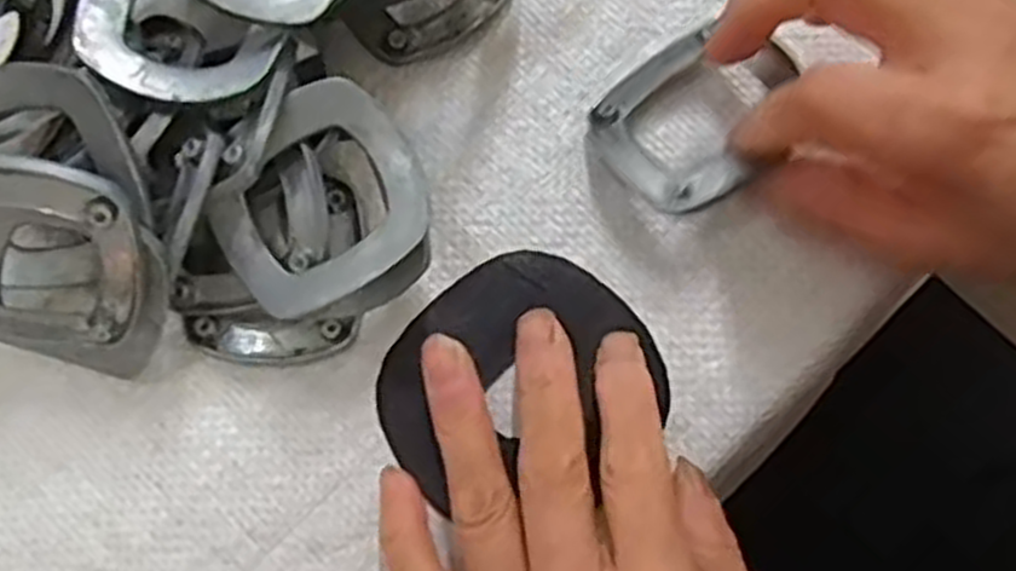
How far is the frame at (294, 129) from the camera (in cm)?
27.1
